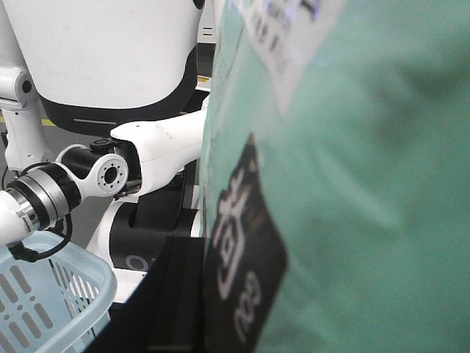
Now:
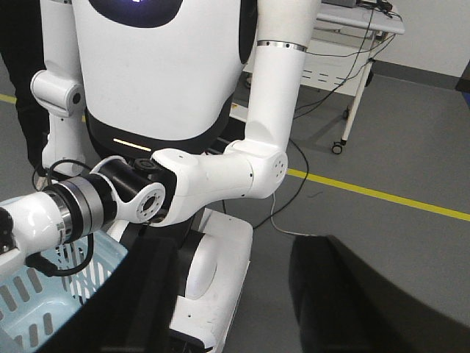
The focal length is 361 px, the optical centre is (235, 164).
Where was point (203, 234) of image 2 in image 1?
[197, 210]
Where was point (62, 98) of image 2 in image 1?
[10, 89]
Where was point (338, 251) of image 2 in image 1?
on the gripper
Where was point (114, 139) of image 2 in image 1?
[73, 119]
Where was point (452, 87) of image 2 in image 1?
hidden
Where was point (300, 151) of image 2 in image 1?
hidden
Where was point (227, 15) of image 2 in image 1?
out of view
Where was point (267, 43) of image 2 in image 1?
out of view
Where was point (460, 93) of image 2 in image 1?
hidden
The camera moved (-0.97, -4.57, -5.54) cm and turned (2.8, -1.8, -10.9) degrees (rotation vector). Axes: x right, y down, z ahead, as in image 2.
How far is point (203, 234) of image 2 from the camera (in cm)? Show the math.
In image 1: (197, 210)
Lens distortion: small
Corrected for the turn = (197, 210) rotated by (-2.8, 1.8, 10.9) degrees = (198, 221)
Disparity in y = 221 - 234 = -13 px
Pixels from centre = 221 - 164 = 57 px
Depth = (focal length * move down - pixels from centre * move ahead) / disparity = (361 * (-4.57) - 57 * (-5.54)) / (-13) = (-1649.77 - (-315.78)) / (-13) = -1333.99 / (-13) = 102.6 cm
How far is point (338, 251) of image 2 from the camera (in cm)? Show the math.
In image 1: it moves with the camera, so can't triangulate
Estimated depth ≈ 10.5 cm
